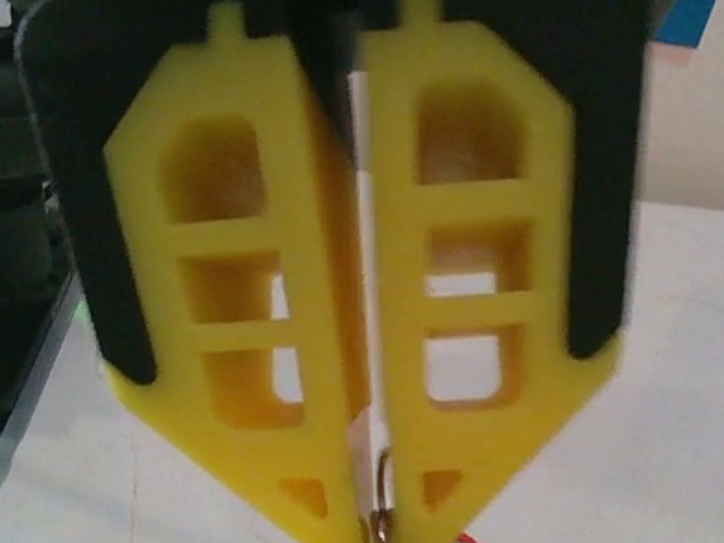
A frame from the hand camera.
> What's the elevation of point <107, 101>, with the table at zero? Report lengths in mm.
219
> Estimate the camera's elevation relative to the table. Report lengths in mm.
242
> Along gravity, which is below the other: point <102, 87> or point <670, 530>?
point <670, 530>
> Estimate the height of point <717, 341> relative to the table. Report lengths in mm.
0
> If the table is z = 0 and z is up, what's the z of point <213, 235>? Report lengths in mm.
208
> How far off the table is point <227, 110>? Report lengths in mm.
220
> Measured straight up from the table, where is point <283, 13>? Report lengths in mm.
228
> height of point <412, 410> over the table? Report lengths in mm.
194
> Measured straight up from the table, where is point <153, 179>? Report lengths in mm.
213
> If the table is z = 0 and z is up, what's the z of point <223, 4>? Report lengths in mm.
228
